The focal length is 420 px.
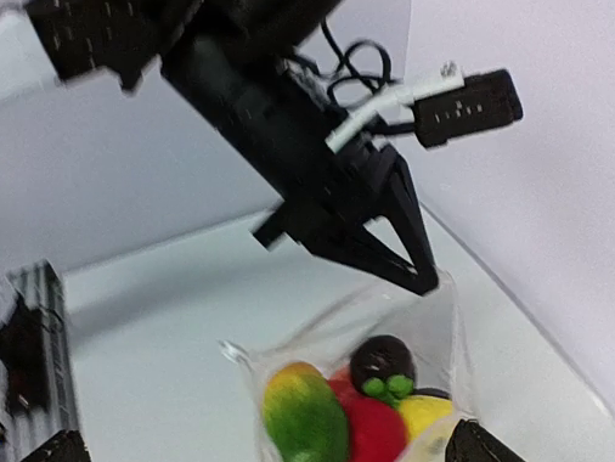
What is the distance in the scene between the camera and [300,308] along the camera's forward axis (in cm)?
66.5

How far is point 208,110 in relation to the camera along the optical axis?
21.7 centimetres

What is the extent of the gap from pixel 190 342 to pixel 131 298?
0.511 feet

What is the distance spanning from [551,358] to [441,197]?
386 mm

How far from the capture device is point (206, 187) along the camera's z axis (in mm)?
727

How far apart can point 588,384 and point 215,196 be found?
0.714 m

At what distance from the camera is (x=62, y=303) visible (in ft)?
2.216

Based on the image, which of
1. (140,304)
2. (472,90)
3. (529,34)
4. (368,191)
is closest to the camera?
(472,90)

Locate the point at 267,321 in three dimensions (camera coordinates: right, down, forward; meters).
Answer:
(-0.061, 0.143, 0.647)

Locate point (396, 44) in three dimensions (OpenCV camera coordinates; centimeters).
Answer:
(17.4, -35.3, 73.1)

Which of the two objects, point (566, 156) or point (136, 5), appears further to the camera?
point (566, 156)

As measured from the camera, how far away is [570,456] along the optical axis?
44.1 cm

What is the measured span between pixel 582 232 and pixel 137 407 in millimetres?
701

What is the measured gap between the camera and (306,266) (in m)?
0.732

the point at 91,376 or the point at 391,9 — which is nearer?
the point at 91,376

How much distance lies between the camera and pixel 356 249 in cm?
24.1

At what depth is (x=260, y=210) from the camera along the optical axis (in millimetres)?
816

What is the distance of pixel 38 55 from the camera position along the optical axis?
187 mm

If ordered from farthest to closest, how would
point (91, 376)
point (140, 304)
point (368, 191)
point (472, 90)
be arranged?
1. point (140, 304)
2. point (91, 376)
3. point (368, 191)
4. point (472, 90)

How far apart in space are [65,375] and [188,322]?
0.225 m

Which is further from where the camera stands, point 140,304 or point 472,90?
point 140,304

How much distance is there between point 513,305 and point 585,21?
456 millimetres

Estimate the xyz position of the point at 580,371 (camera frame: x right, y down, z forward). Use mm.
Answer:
(436, 213, 540)
